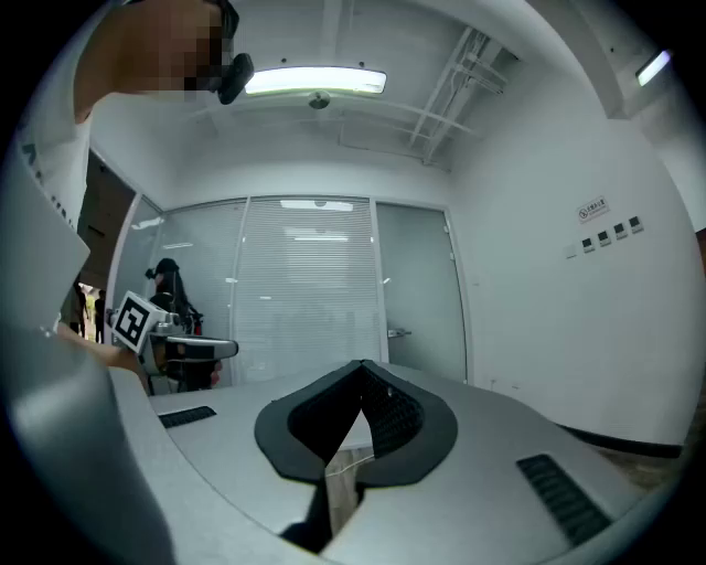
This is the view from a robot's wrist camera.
- distance camera pixel [366, 184]
I need it in m. Answer in a sentence.
- The range from the camera to pixel [366, 184] is 1.64 m.
- What's the range from the camera to pixel [226, 247]? I need it in m. Answer in a sentence.
- The distance from the camera to pixel [226, 247] is 1.26 m.
- For pixel [287, 351] and pixel [400, 294], which is farther from the camera? Answer in a sentence.
- In this photo, of pixel [287, 351] and pixel [400, 294], the more distant one is pixel [400, 294].
- So how far away from us is pixel [487, 171] in this picture? I need it in m. Answer in a sentence.
- By my estimate, pixel [487, 171] is 1.30 m from the camera.
- Could you work out the distance between pixel [366, 184] and pixel [287, 351]? I need it in m. Answer in a sentence.
- The distance from pixel [366, 184] to pixel [287, 351] is 1.77 m.
- Could you tell me how far apart pixel [488, 365] and pixel [415, 285] really are? I need it in m. Answer in a sentence.
- The distance separating pixel [488, 365] and pixel [415, 285] is roughly 1.10 m.
- how far pixel [226, 247] from pixel [400, 294]
I need it in m. Answer in a sentence.
- A straight line from pixel [226, 247] to pixel [400, 294] would be 1.64 m long.
